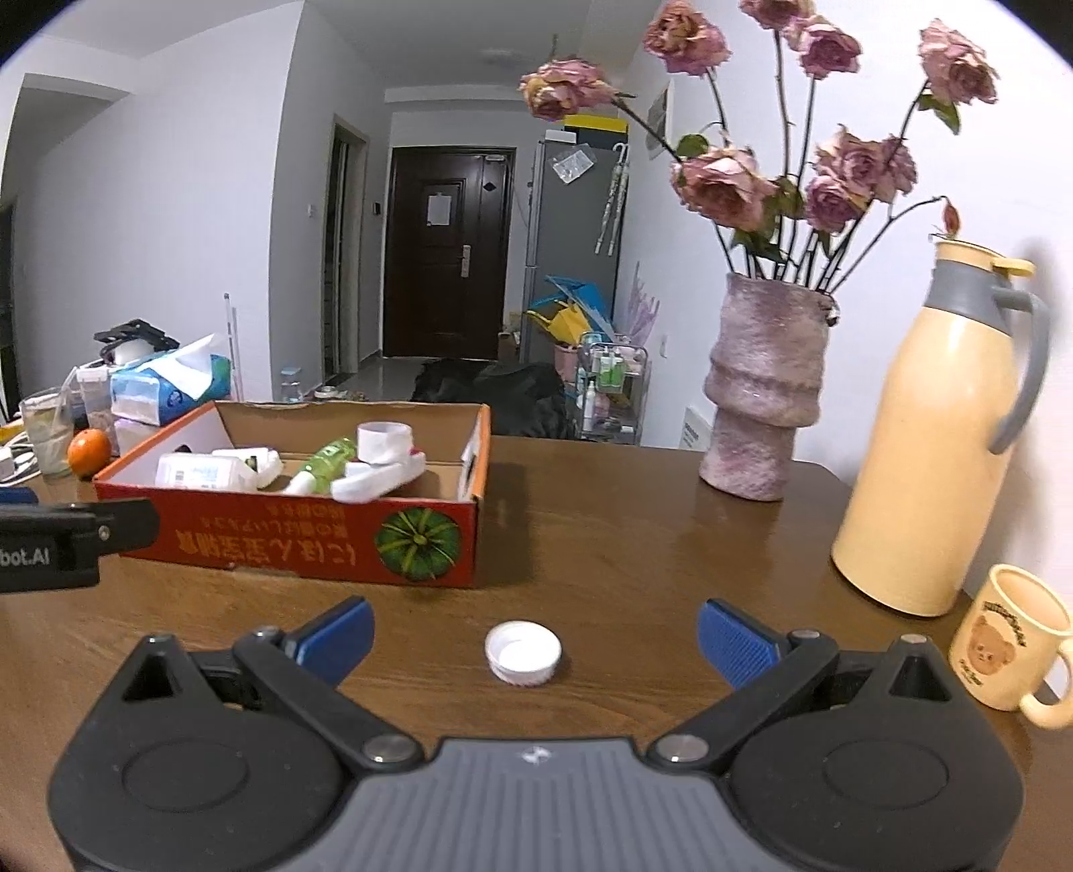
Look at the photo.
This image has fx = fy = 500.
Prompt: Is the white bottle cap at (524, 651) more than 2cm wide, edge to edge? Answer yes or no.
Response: yes

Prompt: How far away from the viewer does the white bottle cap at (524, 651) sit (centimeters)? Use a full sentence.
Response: The camera is separated from the white bottle cap at (524, 651) by 27.5cm.

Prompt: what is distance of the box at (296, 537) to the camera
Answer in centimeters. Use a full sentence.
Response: Along the camera's viewing axis, the box at (296, 537) is 31.7cm out.

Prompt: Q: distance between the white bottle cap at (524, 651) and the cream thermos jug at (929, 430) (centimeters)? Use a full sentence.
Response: A straight line from the white bottle cap at (524, 651) to the cream thermos jug at (929, 430) would be 33.9cm long.

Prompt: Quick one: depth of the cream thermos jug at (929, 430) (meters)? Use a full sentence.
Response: The distance between the lens and the cream thermos jug at (929, 430) is 0.297m.

